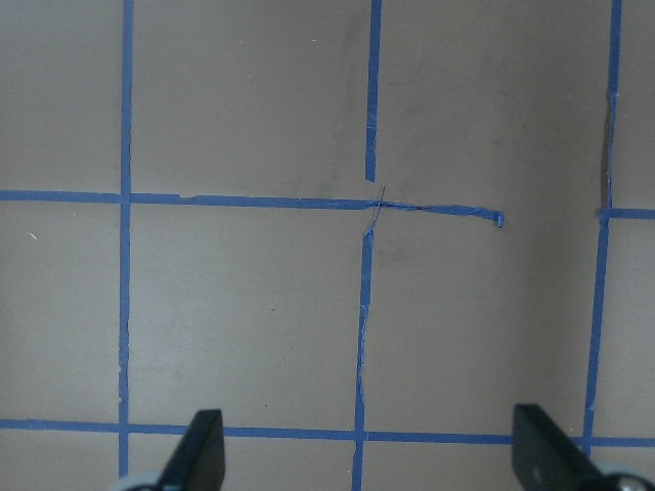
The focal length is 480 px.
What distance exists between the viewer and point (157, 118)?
47.2 cm

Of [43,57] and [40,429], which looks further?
[40,429]

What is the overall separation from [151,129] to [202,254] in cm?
13.3

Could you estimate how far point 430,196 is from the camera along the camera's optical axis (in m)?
0.478

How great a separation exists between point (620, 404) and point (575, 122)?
0.969ft

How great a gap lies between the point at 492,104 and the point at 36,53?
454mm

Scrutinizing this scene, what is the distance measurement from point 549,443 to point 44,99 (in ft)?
1.723

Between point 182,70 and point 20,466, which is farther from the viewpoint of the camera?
point 20,466

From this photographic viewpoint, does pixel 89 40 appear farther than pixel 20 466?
No

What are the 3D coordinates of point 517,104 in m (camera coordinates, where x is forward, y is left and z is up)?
(0.471, -0.186, 0.139)

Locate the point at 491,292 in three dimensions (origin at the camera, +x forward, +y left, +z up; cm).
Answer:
(48.5, -16.5, -4.7)

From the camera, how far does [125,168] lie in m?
0.476

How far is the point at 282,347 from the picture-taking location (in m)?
0.490

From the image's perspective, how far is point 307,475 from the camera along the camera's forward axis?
50.1 centimetres

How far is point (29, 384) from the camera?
1.625 ft

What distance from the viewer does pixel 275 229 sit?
481 millimetres

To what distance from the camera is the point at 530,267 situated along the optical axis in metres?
0.483

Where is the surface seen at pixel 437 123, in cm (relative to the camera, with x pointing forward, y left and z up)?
(47.2, -10.7, 12.1)

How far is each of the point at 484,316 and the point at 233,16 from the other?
0.390m

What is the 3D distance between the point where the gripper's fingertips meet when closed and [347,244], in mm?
327

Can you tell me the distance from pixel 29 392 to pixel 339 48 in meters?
0.476

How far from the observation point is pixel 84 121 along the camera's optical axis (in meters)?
0.472

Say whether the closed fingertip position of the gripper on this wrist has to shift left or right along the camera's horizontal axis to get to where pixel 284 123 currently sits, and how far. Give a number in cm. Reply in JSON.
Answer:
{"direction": "left", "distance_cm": 5.7}

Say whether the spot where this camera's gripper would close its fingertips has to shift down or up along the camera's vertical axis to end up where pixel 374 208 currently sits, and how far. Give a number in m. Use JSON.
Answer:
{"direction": "up", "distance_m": 0.095}

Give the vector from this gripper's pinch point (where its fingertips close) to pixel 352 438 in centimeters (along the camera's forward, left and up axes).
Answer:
(33.6, -1.2, -14.4)
